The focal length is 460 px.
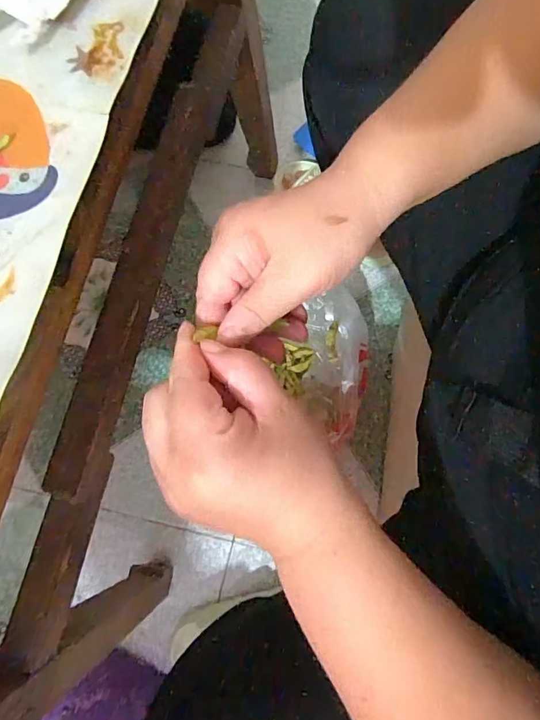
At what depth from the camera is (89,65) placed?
0.256 meters

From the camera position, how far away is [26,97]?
25.6 cm

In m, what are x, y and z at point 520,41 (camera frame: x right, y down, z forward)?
(0.138, -0.176, 0.228)

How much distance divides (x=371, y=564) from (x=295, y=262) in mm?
142

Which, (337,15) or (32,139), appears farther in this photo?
(337,15)

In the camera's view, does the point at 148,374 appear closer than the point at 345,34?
No

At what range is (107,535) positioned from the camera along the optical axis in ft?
2.361

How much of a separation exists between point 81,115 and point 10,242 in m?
0.079

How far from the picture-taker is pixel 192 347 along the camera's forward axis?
0.226 m

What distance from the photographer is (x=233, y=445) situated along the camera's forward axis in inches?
7.72

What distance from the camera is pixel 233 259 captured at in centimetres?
22.4

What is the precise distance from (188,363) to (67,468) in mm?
224

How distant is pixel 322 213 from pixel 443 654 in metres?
0.202

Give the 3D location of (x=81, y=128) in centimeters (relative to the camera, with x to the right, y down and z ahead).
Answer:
(-10.0, -12.4, 24.7)

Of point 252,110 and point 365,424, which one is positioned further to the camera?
point 365,424

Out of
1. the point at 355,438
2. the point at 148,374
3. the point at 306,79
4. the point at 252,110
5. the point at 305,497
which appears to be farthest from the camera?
the point at 148,374

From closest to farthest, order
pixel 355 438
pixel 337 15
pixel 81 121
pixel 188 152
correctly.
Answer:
pixel 81 121
pixel 337 15
pixel 188 152
pixel 355 438

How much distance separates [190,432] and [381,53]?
0.348m

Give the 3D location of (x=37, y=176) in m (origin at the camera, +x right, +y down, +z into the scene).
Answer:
(-0.120, -0.096, 0.245)

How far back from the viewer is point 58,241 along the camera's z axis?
0.793ft

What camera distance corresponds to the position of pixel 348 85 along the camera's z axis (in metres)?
0.376

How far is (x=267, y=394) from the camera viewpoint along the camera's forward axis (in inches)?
8.53

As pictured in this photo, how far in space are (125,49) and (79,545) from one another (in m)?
0.352
